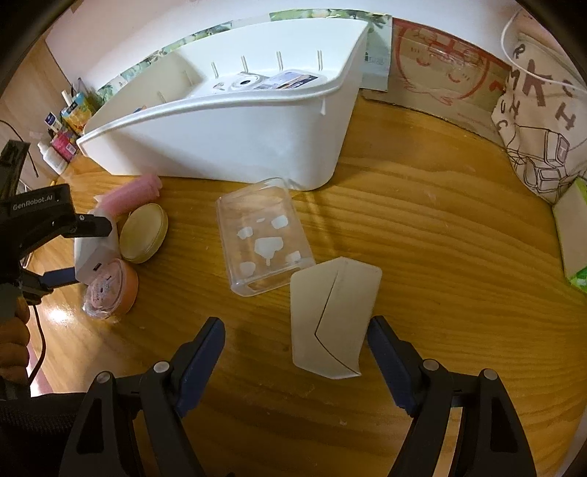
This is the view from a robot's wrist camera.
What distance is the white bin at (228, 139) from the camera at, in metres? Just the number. 0.117
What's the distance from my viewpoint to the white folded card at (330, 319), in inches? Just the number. 4.0
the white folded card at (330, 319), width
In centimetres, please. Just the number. 3.9
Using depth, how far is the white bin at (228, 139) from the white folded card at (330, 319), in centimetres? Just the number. 11.5
